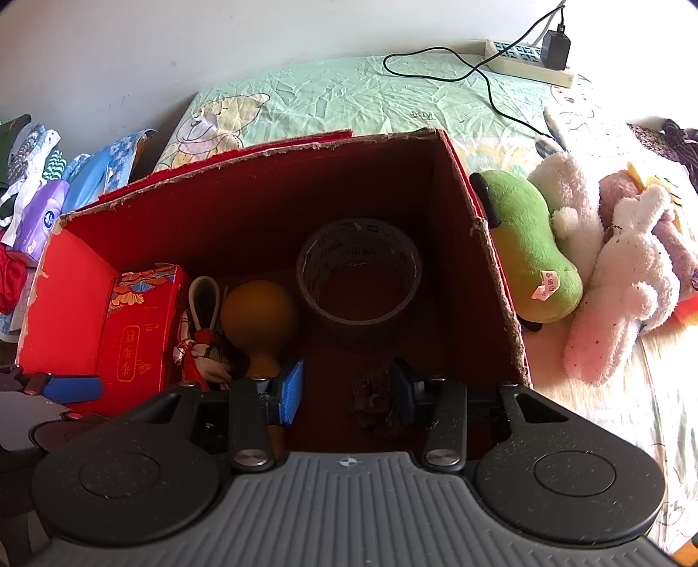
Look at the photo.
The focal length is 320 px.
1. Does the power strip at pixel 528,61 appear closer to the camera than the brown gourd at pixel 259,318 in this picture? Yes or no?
no
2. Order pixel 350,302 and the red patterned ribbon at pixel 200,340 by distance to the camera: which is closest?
the red patterned ribbon at pixel 200,340
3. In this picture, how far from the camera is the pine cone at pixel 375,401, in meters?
0.191 meters
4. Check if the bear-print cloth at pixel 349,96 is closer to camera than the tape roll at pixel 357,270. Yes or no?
no
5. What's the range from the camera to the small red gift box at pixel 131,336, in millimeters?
221 millimeters
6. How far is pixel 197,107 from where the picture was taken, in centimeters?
46.7 centimeters
